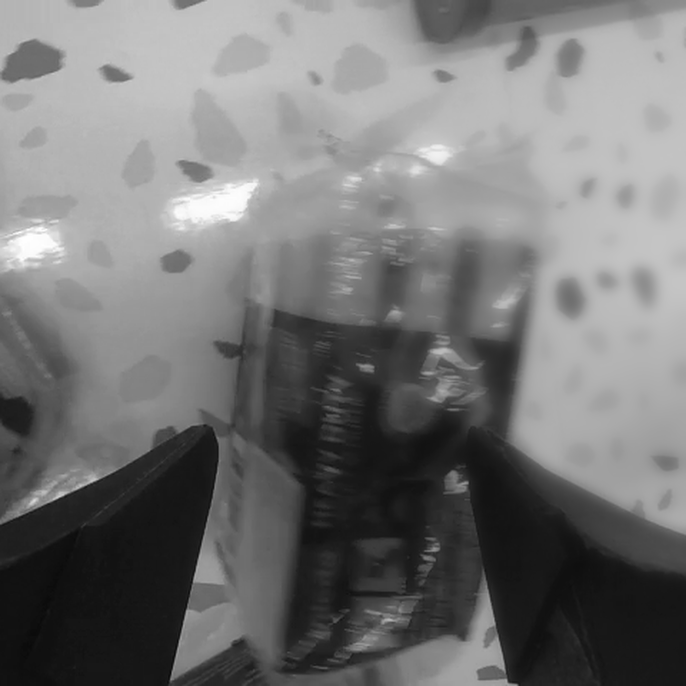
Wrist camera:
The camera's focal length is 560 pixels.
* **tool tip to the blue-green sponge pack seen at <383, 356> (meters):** 0.027
